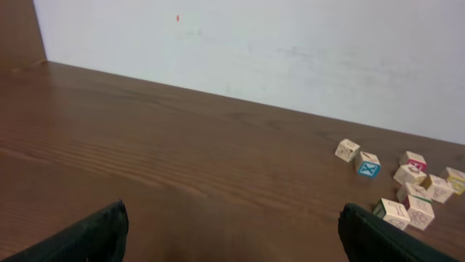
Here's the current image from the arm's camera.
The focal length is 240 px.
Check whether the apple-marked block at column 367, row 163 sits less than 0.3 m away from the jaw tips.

No

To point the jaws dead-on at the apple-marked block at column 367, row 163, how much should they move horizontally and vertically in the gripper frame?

Right 0.233 m and down 0.158 m

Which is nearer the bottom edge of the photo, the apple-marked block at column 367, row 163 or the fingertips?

The fingertips

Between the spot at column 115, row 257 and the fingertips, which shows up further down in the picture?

The spot at column 115, row 257

